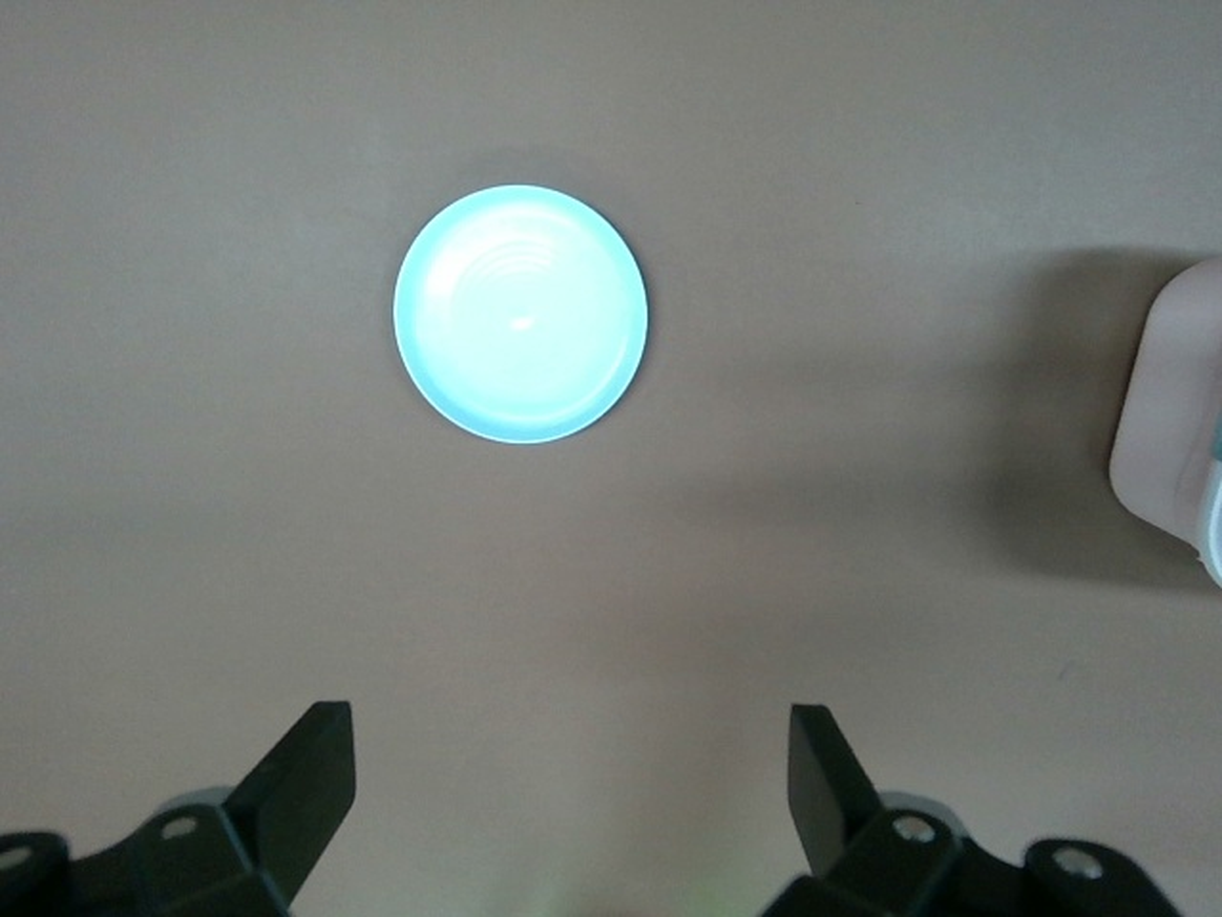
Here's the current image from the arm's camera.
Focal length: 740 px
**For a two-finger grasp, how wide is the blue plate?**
~18.6 centimetres

